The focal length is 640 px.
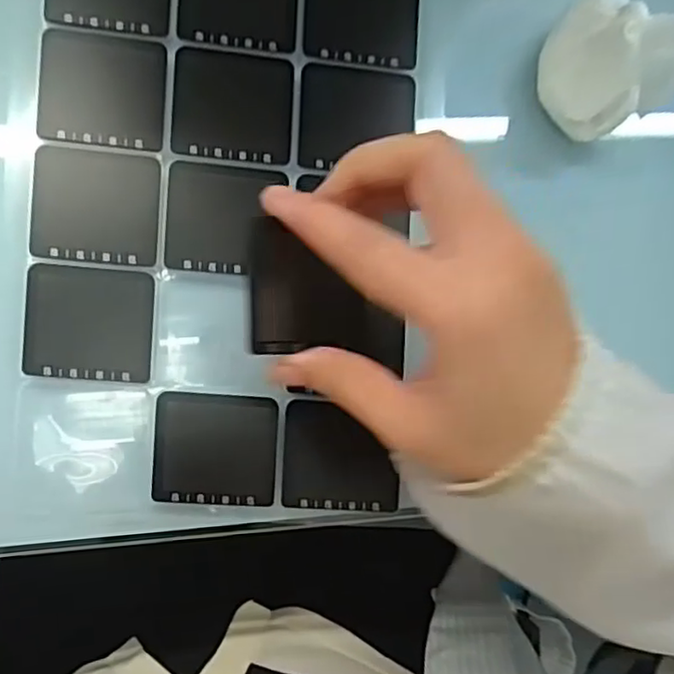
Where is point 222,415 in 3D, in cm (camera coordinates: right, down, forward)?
(-5.4, 3.6, 28.5)

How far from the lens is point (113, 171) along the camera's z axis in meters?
0.293

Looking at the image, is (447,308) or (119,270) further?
(119,270)

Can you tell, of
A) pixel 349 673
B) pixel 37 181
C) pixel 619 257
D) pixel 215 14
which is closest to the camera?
pixel 37 181

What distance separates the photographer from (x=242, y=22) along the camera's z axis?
32.5 centimetres

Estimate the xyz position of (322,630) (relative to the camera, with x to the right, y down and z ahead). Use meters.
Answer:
(-0.010, 0.181, 0.375)

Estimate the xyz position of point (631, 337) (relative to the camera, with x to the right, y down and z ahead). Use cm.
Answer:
(18.0, 0.7, 45.9)

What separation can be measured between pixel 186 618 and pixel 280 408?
0.183m

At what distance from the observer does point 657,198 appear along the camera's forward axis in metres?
0.447

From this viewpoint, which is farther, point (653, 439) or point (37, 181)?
point (37, 181)

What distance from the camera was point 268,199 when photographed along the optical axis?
246 millimetres

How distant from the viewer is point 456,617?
1.324 feet

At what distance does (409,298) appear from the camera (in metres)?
0.224

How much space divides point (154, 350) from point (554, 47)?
0.235 meters

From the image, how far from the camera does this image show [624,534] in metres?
0.233

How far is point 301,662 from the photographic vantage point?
353 millimetres

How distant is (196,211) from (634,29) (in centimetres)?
20.0

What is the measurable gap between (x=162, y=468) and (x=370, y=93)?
0.665ft

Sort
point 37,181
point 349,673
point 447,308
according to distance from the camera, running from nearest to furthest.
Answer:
point 447,308 < point 37,181 < point 349,673

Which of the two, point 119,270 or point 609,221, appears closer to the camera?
point 119,270

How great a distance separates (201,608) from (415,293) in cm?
28.0

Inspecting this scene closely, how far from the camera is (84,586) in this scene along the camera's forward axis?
1.384 feet

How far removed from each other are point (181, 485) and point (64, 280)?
0.105m
